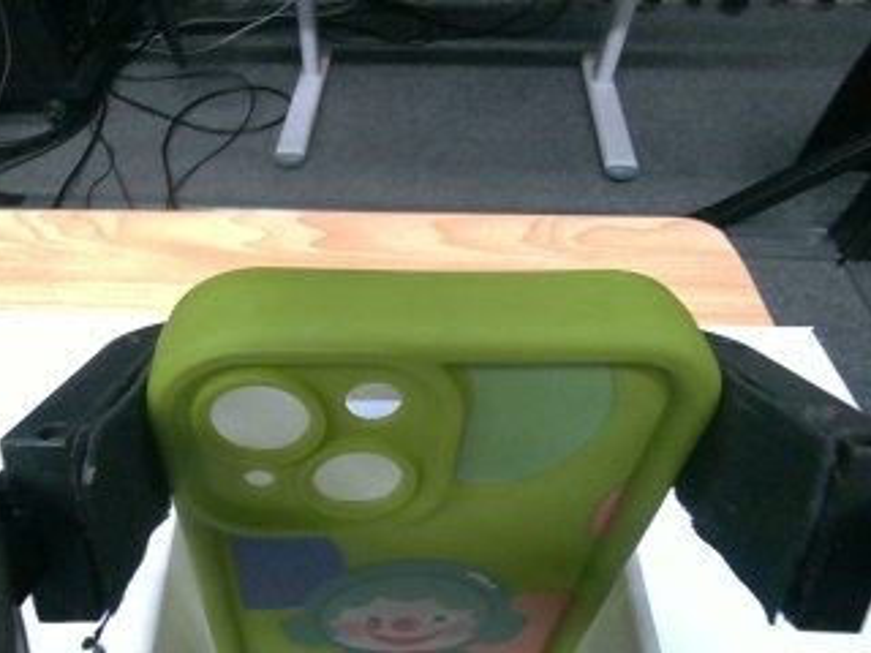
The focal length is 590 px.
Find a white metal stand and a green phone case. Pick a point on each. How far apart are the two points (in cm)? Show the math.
White metal stand: pixel (597, 66), depth ≈ 149.9 cm
Green phone case: pixel (428, 428), depth ≈ 7.5 cm
Offset across the image ≈ 90.1 cm
Depth offset = 149.9 − 7.5 = 142.4 cm
Total distance = √(offset across the image² + depth offset²) = √(90.1² + 142.4²) = 168.5 cm
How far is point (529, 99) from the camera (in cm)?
156.0
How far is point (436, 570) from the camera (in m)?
0.09
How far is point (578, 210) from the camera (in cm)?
130.6
